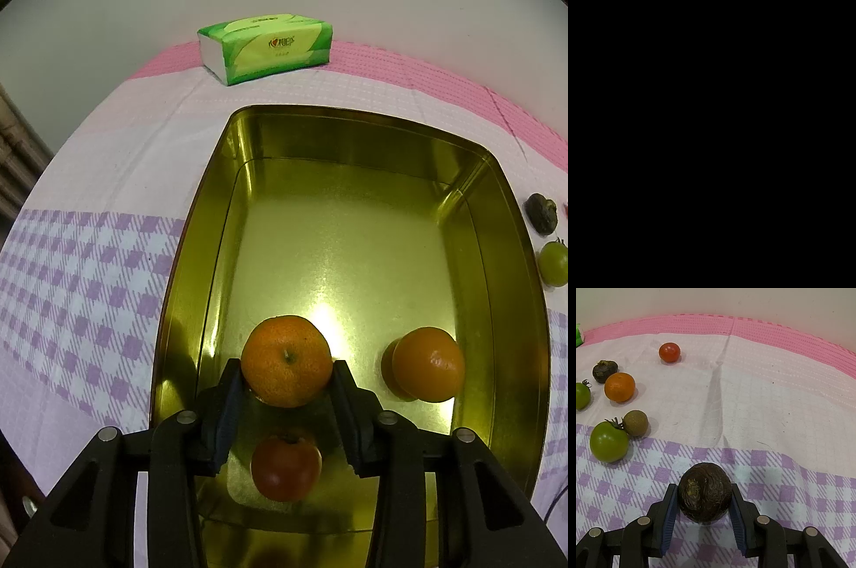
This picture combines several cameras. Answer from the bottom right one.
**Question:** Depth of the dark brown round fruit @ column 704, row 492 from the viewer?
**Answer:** Its depth is about 101mm.

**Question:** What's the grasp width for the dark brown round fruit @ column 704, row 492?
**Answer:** 36mm wide.

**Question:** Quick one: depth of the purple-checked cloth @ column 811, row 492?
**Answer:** Looks like 123mm.

